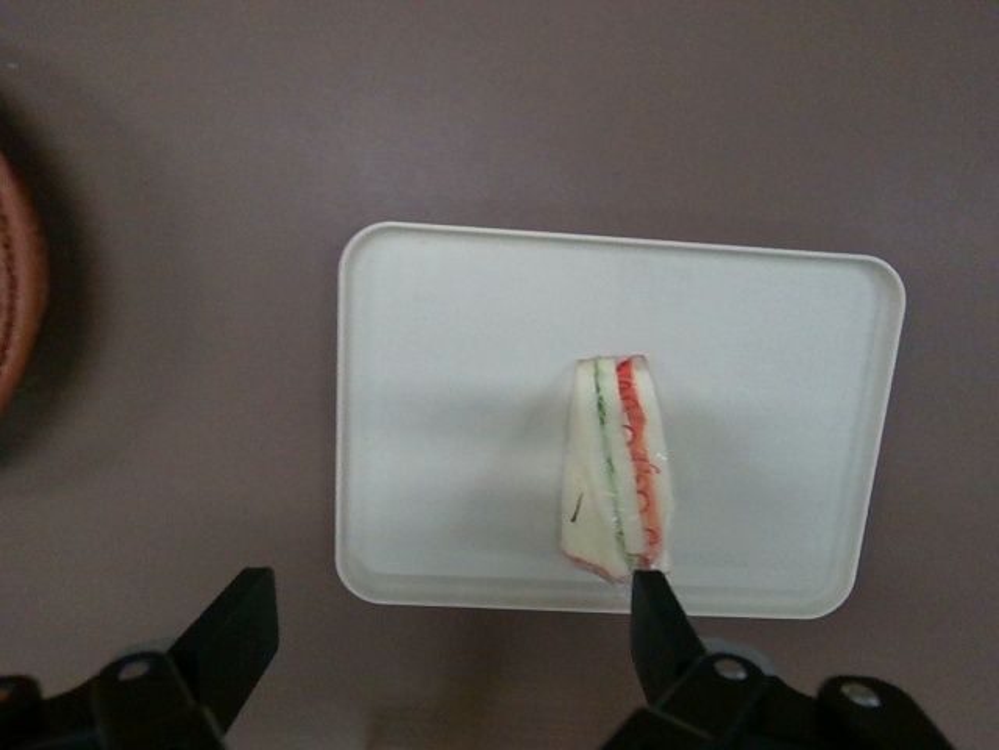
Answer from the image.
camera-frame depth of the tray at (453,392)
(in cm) 41.7
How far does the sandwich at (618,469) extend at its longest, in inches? 5.7
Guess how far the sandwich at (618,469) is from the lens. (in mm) 375
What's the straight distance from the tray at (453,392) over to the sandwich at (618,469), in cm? 12.3
